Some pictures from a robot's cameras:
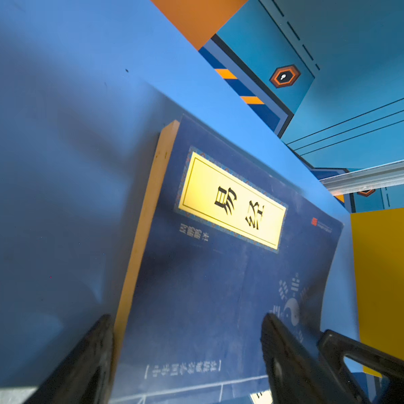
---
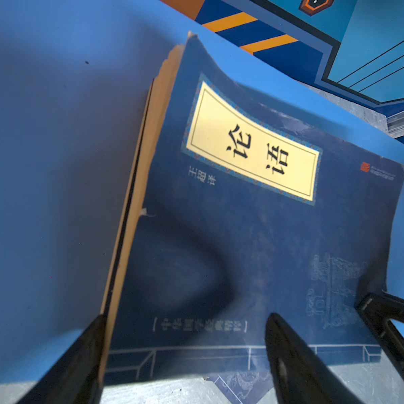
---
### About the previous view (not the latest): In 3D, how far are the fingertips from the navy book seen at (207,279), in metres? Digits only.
0.030

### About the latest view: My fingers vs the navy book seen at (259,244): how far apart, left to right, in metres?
right by 0.040

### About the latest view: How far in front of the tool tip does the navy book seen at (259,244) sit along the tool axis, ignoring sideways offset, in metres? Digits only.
0.040

